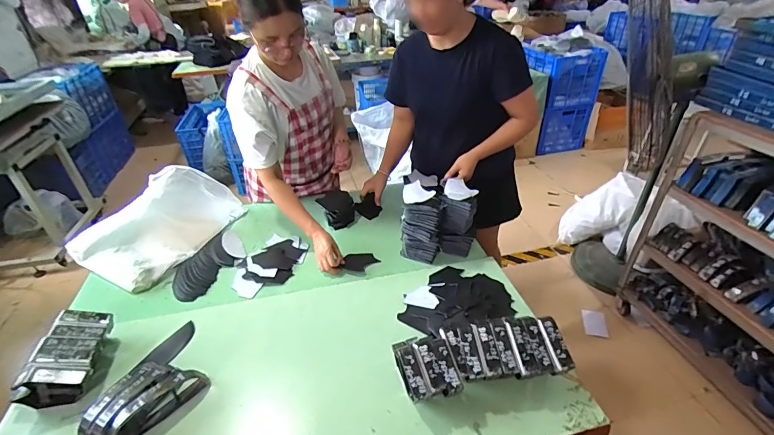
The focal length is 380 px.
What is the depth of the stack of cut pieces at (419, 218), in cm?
118.2
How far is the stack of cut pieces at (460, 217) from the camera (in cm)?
118.6
